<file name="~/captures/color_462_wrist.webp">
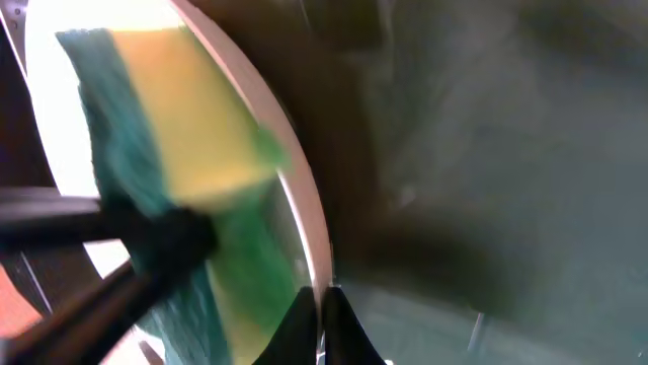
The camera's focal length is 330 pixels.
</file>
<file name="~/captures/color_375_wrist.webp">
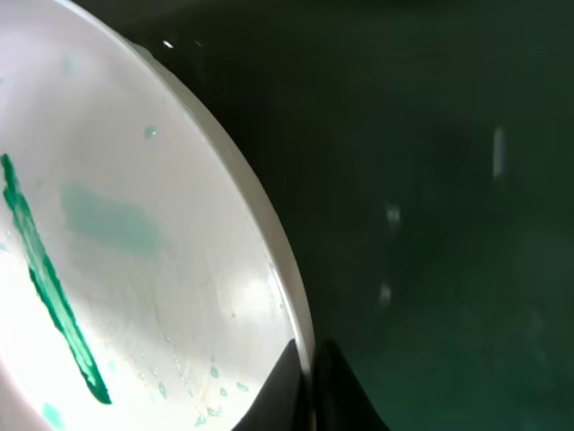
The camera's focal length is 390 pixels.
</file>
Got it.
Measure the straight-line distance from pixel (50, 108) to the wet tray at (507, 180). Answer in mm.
147 mm.
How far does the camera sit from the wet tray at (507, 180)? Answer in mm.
123 mm.
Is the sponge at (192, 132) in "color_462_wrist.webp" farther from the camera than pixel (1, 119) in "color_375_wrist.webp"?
No.
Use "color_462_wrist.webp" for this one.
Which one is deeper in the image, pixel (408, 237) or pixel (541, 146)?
Pixel (408, 237).
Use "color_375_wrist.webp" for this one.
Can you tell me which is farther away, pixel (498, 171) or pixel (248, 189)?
Pixel (498, 171).
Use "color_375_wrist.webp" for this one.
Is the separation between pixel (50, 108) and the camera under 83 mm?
No.
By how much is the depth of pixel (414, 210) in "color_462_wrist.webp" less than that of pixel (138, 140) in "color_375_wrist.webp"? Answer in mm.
27 mm.
